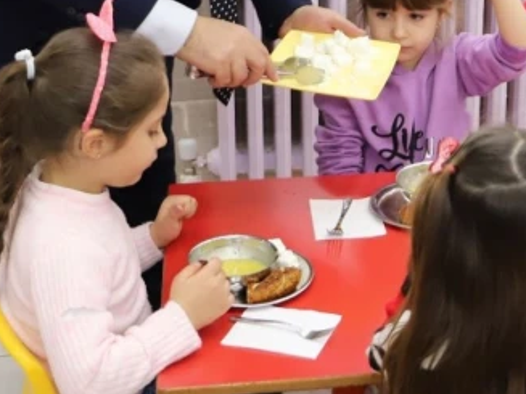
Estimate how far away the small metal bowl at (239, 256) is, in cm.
193.8
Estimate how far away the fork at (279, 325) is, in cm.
172.2
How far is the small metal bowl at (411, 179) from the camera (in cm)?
219.1
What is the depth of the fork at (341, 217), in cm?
203.1
